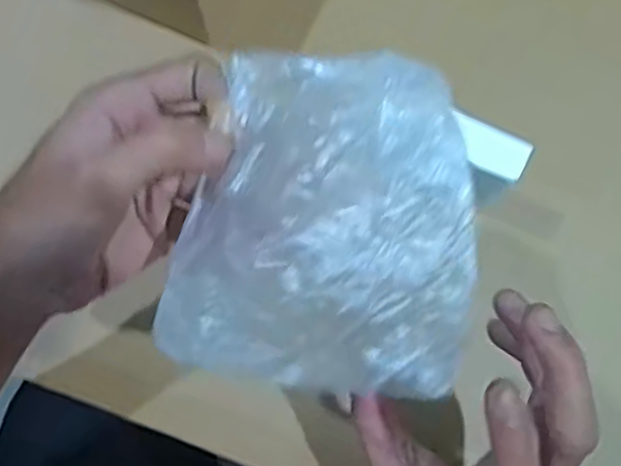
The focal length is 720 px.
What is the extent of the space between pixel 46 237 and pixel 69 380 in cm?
16.7

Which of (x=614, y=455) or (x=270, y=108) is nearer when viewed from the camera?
(x=270, y=108)

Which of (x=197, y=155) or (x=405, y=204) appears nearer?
(x=405, y=204)

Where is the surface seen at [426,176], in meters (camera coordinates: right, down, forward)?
(0.039, -0.019, 0.246)

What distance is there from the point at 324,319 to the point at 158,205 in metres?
0.11

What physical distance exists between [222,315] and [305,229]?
4.5 centimetres

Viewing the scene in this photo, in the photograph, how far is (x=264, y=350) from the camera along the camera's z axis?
0.26 metres

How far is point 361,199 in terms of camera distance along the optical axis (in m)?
0.25

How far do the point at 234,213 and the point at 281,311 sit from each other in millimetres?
42

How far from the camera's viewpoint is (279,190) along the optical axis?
26.1 centimetres

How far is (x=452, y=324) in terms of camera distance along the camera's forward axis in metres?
0.24

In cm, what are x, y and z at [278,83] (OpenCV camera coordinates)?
(-1.2, -5.8, 28.1)

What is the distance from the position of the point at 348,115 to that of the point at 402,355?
0.09m

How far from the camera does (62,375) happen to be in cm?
41.5

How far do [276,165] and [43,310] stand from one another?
0.414 feet

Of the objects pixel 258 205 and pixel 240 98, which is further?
pixel 240 98

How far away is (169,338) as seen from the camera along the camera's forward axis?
0.28 metres

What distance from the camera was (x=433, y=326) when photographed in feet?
0.80

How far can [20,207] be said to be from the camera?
0.28m

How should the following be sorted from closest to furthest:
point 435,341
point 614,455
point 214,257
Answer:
point 435,341 → point 214,257 → point 614,455

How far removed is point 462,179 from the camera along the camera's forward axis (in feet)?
0.80

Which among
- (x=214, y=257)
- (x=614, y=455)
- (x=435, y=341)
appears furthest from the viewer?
(x=614, y=455)

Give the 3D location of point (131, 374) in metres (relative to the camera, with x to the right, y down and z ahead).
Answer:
(-0.102, 0.081, 0.416)
